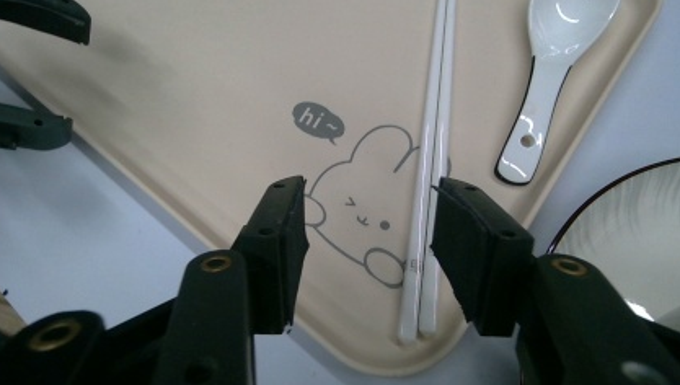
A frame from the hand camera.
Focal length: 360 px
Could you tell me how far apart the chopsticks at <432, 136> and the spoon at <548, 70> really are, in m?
0.07 m
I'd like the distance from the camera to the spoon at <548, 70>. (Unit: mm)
176 mm
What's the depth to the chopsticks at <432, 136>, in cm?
18 cm
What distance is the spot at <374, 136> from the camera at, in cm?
19 cm
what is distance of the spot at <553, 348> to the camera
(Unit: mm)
58 mm
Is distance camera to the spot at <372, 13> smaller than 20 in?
yep
